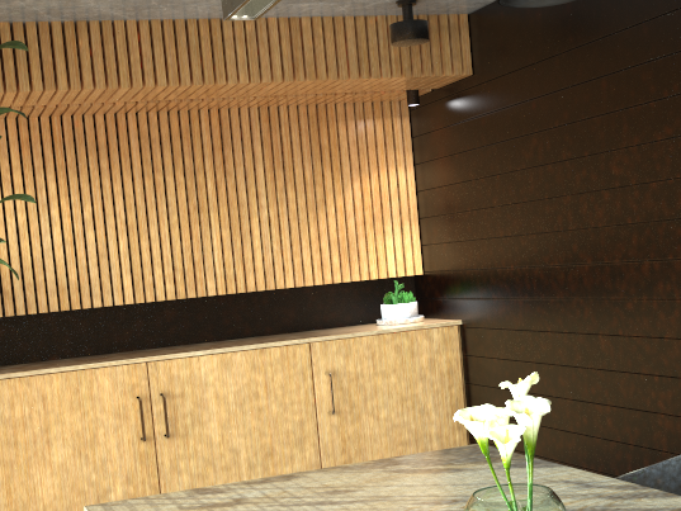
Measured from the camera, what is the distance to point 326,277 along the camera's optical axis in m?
9.00

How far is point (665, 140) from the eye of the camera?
6254 millimetres

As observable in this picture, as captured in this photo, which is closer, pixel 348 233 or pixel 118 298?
pixel 118 298

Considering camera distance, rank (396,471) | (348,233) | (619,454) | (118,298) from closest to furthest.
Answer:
(396,471) → (619,454) → (118,298) → (348,233)

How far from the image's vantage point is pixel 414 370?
28.1 ft

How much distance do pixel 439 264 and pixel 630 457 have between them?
107 inches

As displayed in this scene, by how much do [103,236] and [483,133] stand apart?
9.50ft

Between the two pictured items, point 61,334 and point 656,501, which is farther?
point 61,334

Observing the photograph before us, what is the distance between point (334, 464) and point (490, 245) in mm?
1990

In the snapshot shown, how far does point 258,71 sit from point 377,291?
8.03ft

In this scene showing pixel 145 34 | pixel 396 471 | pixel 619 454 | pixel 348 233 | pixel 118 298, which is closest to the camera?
pixel 396 471

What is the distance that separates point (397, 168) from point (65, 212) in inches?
106

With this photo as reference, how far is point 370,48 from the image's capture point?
7.96m

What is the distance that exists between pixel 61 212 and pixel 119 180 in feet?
1.62

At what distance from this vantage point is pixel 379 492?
4.27 m

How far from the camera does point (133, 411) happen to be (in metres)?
7.81

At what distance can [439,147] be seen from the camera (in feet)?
29.0

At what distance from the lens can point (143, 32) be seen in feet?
24.3

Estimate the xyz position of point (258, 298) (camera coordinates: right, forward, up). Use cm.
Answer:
(-66, 899, -35)

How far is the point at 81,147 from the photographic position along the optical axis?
8.35 meters

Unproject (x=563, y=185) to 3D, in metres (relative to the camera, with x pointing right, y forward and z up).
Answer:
(1.42, 7.24, 0.44)

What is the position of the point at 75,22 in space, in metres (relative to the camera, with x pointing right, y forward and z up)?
(-1.70, 7.28, 1.49)

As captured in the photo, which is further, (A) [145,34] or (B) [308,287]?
(B) [308,287]
